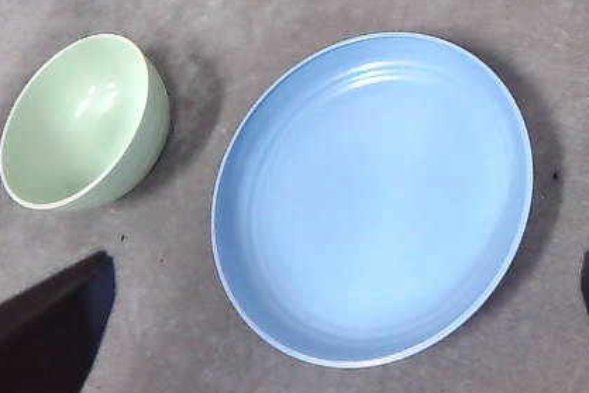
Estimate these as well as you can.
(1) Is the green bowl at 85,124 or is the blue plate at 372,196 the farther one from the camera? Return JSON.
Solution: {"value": "green bowl"}
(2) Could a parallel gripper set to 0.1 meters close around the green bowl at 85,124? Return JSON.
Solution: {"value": false}
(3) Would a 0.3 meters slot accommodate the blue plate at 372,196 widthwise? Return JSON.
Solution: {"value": true}
